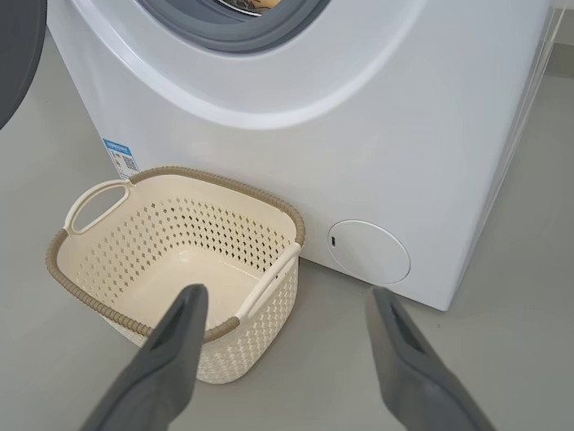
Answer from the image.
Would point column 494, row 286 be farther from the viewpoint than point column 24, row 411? Yes
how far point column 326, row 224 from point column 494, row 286 Approximately 0.234m
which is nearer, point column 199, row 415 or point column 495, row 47 Point column 495, row 47
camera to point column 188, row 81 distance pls Approximately 0.466m
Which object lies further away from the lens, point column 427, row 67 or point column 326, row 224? Point column 326, row 224
